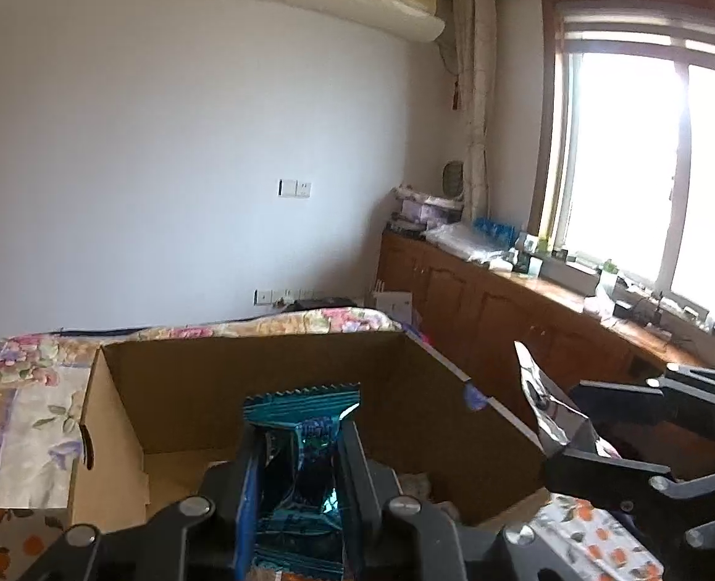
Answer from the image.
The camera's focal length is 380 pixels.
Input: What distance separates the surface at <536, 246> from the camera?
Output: 1.755 m
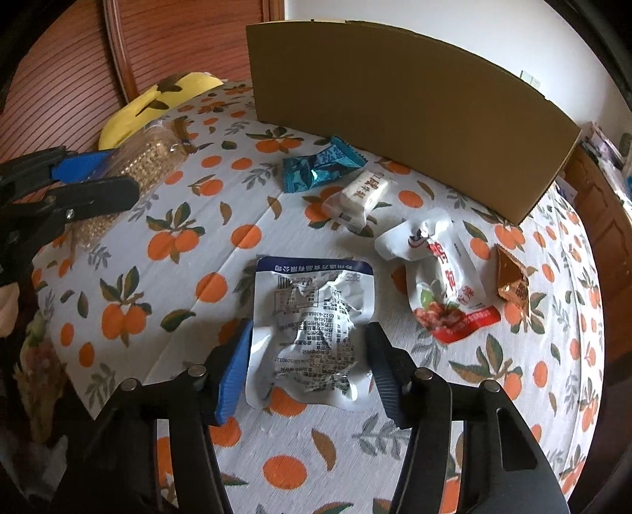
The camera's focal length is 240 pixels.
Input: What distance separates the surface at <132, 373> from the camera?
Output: 0.104 m
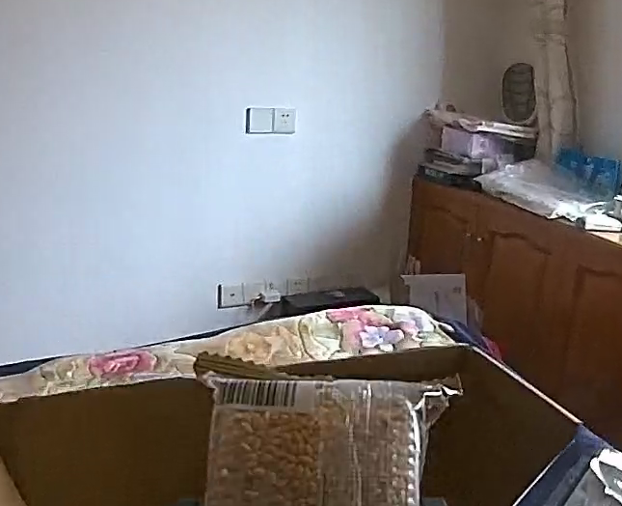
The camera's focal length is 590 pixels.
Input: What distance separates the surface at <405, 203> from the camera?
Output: 2.256 m
